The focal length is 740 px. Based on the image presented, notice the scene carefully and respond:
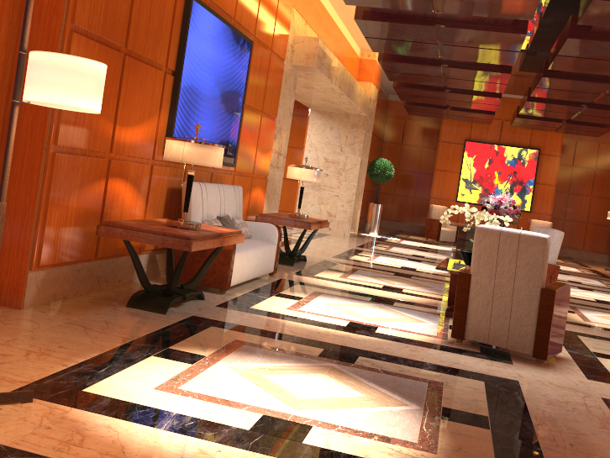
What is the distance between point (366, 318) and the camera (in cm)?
652

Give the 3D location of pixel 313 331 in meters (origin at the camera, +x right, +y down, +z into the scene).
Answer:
(0.06, 0.76, 5.58)

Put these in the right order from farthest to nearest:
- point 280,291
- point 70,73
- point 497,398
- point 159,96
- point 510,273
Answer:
point 280,291 → point 159,96 → point 510,273 → point 497,398 → point 70,73

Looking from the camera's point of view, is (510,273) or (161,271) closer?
(510,273)

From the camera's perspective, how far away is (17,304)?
4781 mm

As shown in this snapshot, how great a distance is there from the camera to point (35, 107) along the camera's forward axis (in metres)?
4.72

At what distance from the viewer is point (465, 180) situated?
20.8m

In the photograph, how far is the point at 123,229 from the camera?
5148mm

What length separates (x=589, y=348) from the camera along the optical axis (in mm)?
6759

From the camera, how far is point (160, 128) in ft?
20.8

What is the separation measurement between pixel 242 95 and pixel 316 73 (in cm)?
316

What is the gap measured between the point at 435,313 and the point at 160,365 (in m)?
3.92

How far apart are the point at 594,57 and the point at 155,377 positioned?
27.3ft

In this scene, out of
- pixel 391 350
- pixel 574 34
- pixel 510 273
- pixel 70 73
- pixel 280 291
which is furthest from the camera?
pixel 574 34

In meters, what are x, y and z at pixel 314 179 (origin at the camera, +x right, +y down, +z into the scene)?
(0.12, -0.64, 9.52)

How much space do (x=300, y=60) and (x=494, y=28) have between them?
277 cm

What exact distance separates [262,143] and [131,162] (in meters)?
3.87

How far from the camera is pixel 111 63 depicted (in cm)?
530

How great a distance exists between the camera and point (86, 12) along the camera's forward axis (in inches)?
191

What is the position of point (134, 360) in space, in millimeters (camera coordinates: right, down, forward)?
(-927, 709, 4038)

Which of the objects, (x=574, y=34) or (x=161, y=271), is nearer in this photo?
(x=161, y=271)

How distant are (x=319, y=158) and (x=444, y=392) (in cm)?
1270

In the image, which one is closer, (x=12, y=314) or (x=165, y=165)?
(x=12, y=314)
